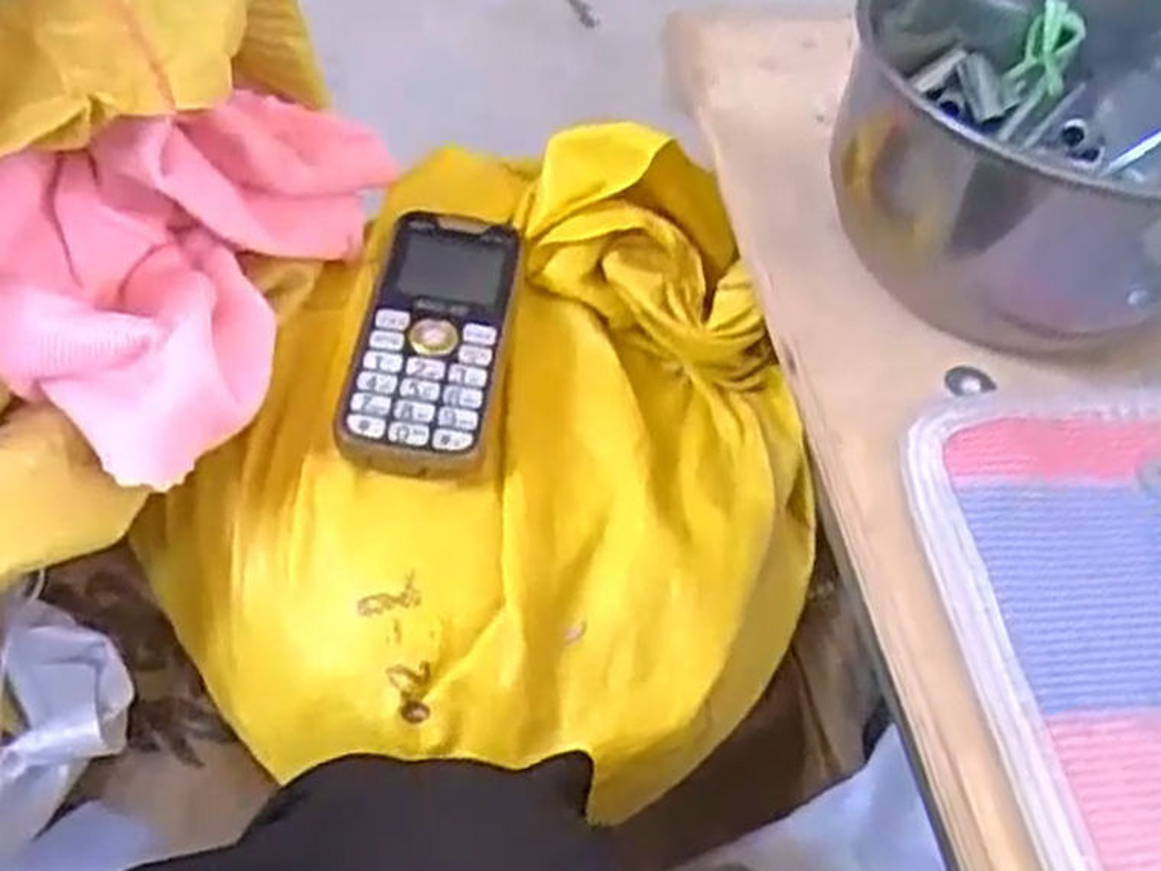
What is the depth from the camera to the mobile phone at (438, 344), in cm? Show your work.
Edges: (455, 216), (397, 472)
True span across the line of sight ≈ 10.6 cm
Apparent span = sqrt((455 - 397)^2 + (472 - 216)^2) = 262 px
Focal length ≈ 1210 px
Depth = focal length * true span / apparent span = 1210 * 10.6 / 262 = 49.0 cm
